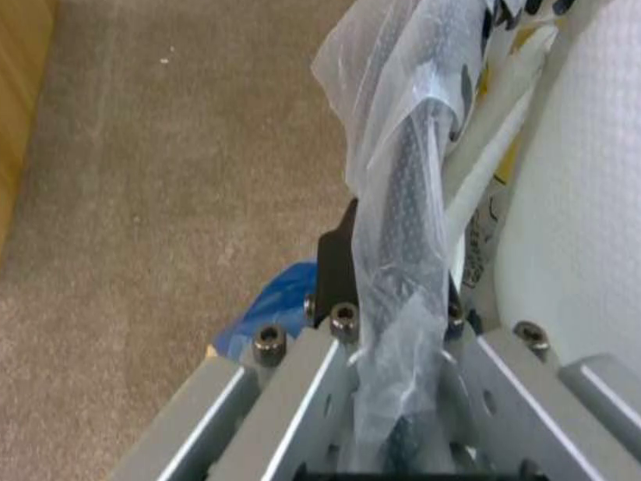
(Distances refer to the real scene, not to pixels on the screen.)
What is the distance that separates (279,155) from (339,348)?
1.535 ft

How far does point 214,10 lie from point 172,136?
0.207 metres

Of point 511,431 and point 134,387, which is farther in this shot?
point 134,387

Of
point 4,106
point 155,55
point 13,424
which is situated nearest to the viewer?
point 13,424

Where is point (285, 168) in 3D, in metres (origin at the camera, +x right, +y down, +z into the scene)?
(-0.048, -0.075, 0.534)

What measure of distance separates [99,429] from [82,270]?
0.460 ft

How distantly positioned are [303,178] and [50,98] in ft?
1.178

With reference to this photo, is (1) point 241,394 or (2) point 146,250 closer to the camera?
(1) point 241,394

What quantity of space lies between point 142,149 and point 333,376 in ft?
1.665

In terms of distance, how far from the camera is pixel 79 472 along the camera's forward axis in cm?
38.0

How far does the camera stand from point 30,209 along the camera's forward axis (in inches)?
18.57

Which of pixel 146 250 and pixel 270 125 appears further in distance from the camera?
pixel 270 125

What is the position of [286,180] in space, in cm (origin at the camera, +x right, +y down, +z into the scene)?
(-4.6, -6.2, 52.7)

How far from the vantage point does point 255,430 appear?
71mm

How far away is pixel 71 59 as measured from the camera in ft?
1.834

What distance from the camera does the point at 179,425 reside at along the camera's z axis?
74 millimetres

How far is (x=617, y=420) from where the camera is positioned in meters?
0.071

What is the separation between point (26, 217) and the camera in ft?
1.533

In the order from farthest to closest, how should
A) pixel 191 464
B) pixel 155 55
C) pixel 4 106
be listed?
pixel 155 55, pixel 4 106, pixel 191 464

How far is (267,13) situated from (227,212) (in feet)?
0.989

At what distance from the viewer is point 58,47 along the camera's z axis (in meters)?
0.565

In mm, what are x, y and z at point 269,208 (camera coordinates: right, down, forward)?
(-66, -32, 508)

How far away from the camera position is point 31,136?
50.7 centimetres
